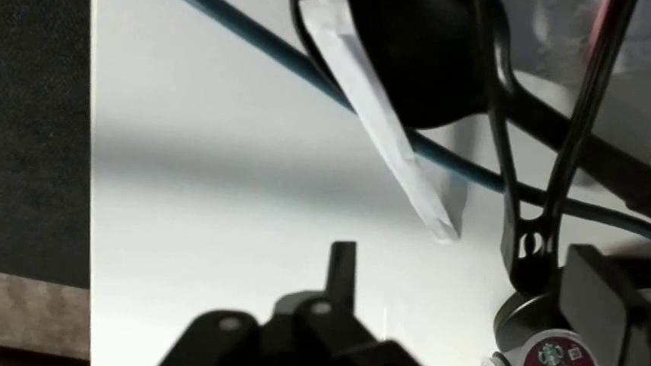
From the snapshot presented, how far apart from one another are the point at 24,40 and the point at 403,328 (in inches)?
50.26

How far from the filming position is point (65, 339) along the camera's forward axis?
8.476ft

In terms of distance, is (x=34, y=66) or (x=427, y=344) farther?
(x=34, y=66)

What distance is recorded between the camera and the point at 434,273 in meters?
0.363

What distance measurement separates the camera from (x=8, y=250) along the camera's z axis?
6.534 feet

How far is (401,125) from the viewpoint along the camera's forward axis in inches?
9.18

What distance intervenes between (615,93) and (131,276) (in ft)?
1.042

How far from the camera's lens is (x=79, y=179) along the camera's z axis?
5.587ft

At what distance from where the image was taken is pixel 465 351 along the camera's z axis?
17.18 inches

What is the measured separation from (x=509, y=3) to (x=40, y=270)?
2.194 metres

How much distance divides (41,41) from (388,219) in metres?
1.278

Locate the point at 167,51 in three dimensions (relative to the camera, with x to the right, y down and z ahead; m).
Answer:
(-0.069, -0.058, 0.255)

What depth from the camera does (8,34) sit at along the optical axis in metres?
1.345

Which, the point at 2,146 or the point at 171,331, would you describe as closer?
the point at 171,331

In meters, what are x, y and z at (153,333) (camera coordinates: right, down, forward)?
(-0.136, 0.120, 0.448)

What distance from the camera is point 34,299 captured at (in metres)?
2.347

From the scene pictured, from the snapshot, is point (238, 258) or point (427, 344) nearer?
point (238, 258)

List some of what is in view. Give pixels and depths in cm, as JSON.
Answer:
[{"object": "pale counter", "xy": [193, 242], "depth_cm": 35.7}, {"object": "teal hose", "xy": [454, 160], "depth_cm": 24.7}, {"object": "black ladle", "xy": [410, 43], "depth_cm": 21.0}]
